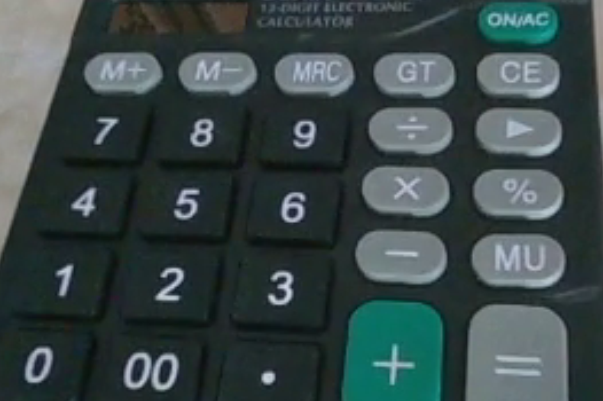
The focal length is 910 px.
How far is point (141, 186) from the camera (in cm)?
18.4
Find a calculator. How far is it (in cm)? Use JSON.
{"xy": [306, 257], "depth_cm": 17.0}
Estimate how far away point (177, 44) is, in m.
0.201
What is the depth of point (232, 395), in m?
0.158
